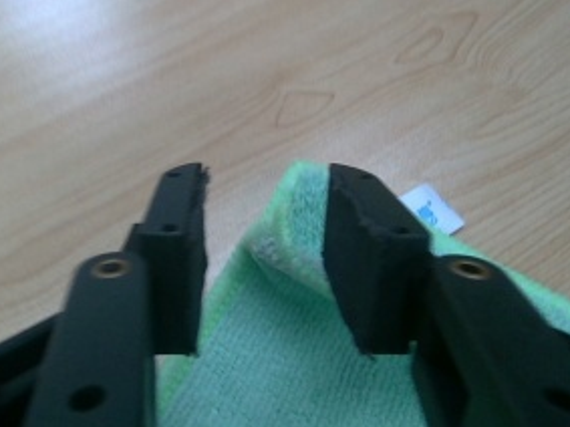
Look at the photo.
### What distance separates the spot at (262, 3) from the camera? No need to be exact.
Looks like 21 centimeters.

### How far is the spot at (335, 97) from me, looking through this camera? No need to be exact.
About 19 centimeters from the camera.

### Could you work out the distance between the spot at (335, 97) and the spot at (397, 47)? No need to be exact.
Estimated: 5 centimeters.

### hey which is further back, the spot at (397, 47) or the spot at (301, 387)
The farther one is the spot at (397, 47).

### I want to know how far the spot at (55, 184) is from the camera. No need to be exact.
Approximately 15 centimeters.

